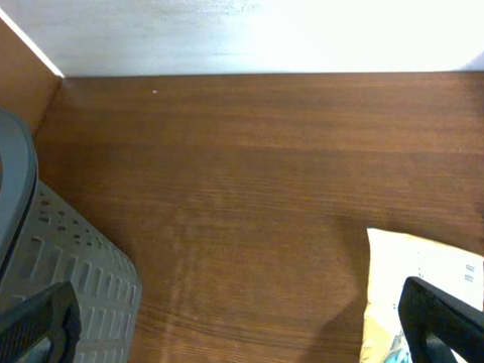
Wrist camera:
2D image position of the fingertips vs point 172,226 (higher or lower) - lower
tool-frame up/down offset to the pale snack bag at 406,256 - down: 15.5 cm
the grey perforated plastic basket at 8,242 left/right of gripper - left
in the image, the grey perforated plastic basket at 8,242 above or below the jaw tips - above
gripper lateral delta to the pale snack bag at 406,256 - right: 17.9 cm
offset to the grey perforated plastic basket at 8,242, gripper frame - left: 12.0 cm, down: 3.0 cm and forward: 6.6 cm
